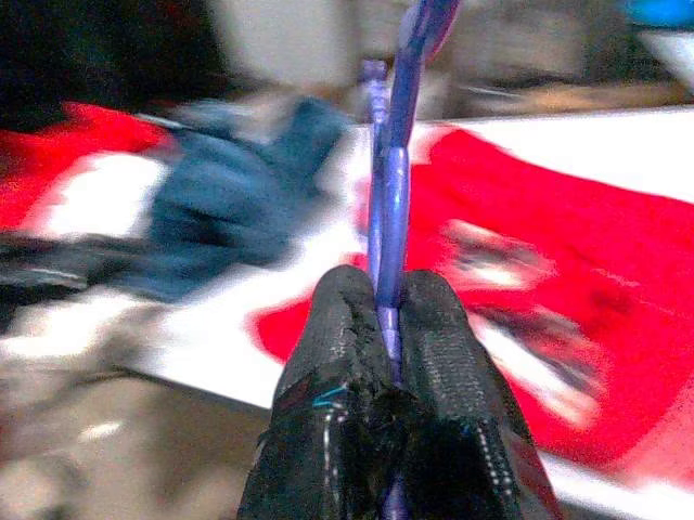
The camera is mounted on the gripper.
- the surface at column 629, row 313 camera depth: 304 millimetres
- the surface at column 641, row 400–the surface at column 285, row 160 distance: 398 millimetres
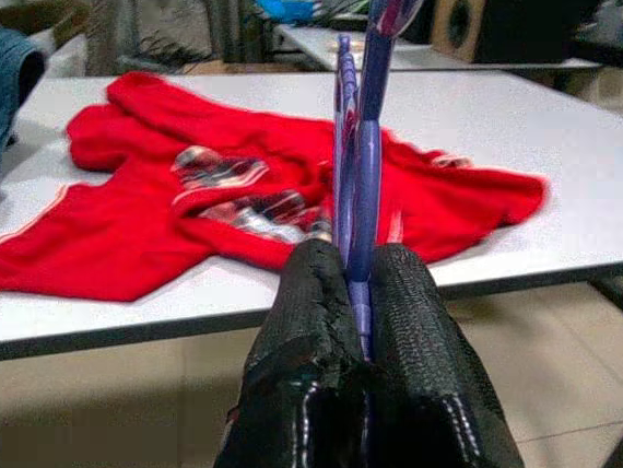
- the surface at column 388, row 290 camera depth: 77 millimetres
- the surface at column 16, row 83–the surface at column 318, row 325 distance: 493 millimetres
